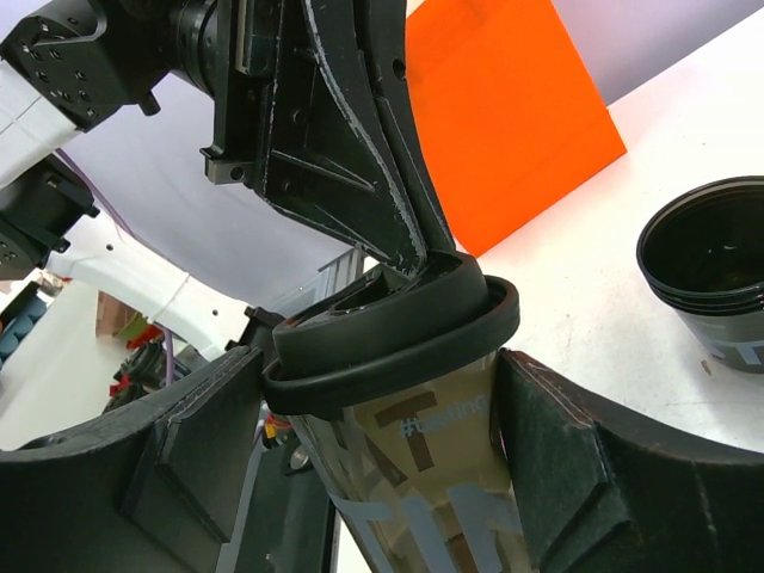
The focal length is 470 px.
depth of the orange bag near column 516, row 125 = 19.2 inches.
L/R offset from the fingertips to the orange bag = 5.7 inches right.
